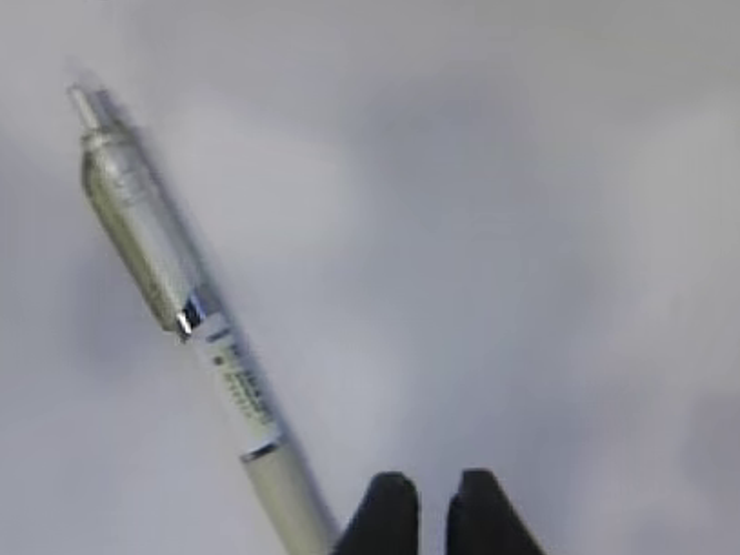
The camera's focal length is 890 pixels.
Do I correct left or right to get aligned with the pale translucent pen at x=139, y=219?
Left.
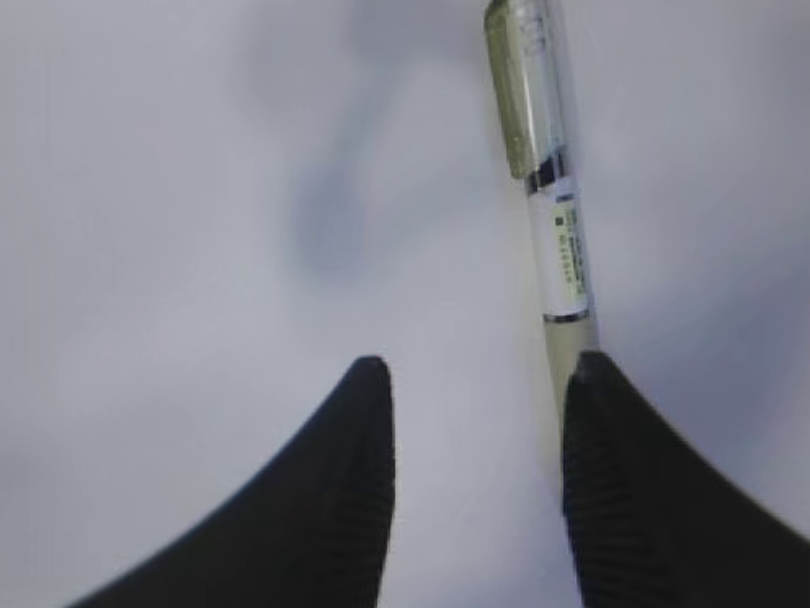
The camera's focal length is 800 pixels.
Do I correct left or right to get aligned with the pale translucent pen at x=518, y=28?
Right.
